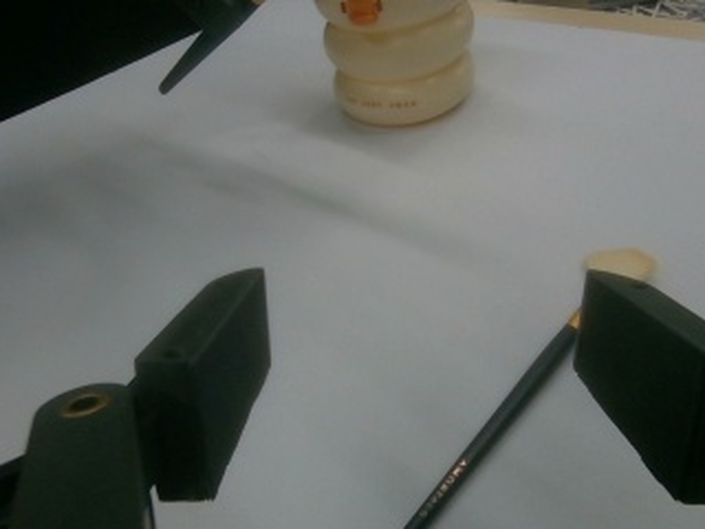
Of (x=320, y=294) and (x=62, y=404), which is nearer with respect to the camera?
(x=62, y=404)

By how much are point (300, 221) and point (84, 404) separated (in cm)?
21.7

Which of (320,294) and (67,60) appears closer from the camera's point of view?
(320,294)

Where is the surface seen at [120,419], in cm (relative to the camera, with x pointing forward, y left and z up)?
(6.2, 2.9, -2.0)

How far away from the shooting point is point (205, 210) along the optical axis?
305 millimetres

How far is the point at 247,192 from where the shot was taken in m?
0.310

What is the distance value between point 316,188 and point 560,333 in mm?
172

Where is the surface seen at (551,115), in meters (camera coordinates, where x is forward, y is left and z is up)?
(0.311, -0.133, 0.099)

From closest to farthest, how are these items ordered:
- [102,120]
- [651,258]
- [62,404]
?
[62,404] < [651,258] < [102,120]

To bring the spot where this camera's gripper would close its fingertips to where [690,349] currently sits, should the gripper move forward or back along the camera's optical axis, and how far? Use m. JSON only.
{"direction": "back", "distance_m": 0.043}

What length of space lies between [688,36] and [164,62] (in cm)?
50.6

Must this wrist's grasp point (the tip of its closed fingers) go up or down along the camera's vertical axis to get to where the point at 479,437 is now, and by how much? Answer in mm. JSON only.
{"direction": "down", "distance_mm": 55}

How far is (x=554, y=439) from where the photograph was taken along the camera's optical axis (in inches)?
6.43

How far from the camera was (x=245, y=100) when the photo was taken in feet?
1.340

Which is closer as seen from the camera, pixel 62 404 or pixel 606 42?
pixel 62 404

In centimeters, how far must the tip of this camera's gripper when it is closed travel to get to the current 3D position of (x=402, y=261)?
13.0

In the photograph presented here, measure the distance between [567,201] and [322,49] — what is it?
0.306 metres

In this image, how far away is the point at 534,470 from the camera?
15.8 cm

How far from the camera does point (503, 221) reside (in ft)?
0.814

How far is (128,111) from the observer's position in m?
0.433

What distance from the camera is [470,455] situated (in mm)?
164

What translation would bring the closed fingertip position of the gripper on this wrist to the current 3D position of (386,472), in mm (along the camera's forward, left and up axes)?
(56, 3, -67)

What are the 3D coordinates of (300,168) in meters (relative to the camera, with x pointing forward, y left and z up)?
(0.319, 0.034, 0.063)

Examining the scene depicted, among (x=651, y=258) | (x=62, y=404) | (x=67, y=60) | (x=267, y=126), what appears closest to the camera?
(x=62, y=404)

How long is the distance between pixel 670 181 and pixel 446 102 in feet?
0.483

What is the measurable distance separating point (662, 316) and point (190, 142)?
35.8 cm

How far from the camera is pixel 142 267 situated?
27.5cm
